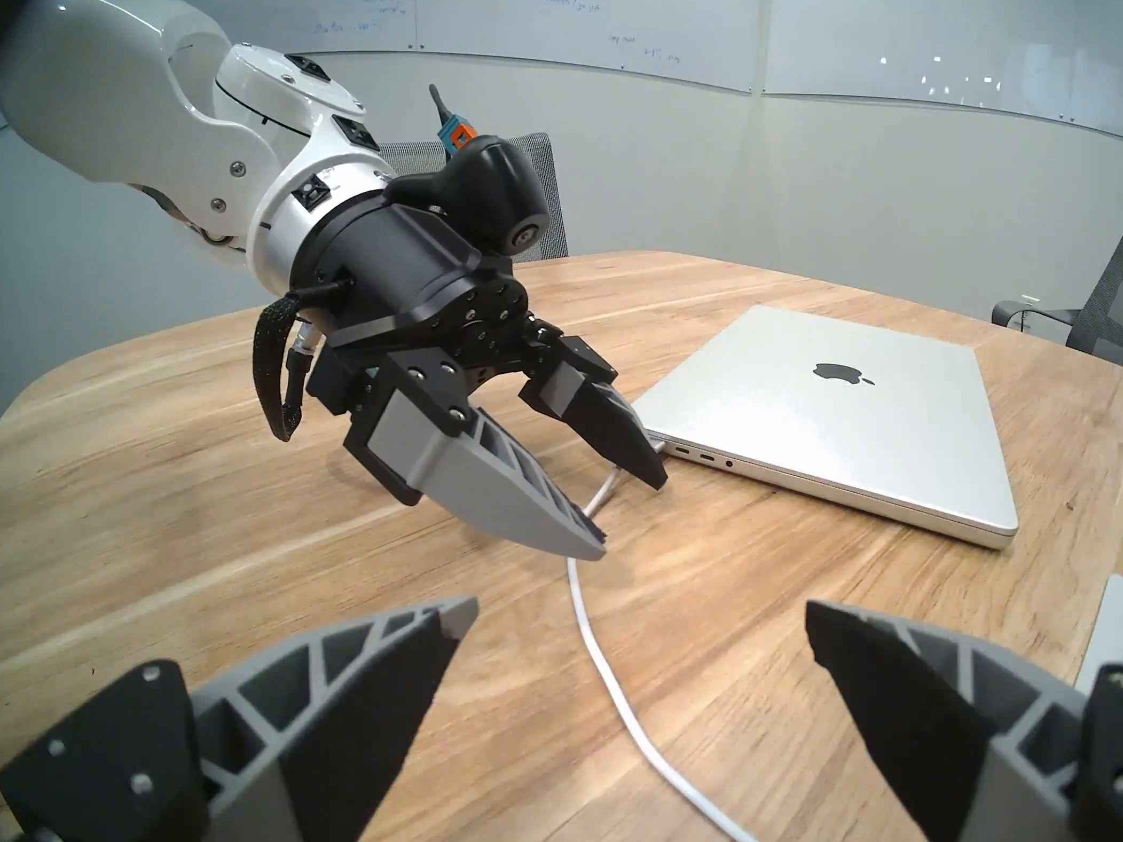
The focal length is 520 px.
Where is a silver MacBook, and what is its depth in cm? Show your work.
Position in the image: (865, 418)
Opposite edges: (683, 362), (1001, 454)
Span in the image = √((1001 - 683)² + (454 - 362)²) = 331 px
Actual span ≈ 21.7 cm
Distance = focal length · actual span / span in the image = 520 · 21.7 / 331 = 34.1 cm
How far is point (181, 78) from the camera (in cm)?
16.8
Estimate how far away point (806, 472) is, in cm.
26.5
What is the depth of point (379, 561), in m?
0.220
